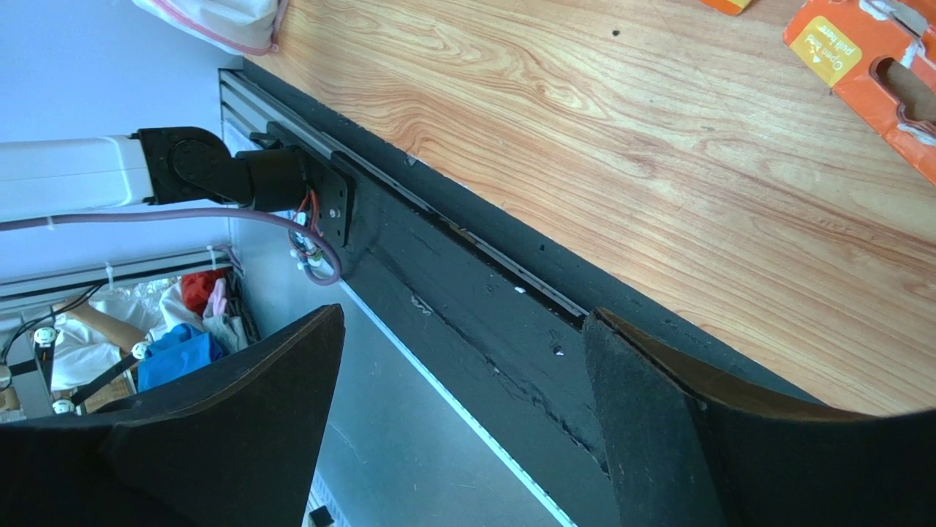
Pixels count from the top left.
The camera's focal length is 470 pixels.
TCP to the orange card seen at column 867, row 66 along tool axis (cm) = 6
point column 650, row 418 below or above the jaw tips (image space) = below
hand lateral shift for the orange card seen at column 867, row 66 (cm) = 13 right
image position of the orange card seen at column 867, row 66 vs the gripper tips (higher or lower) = higher
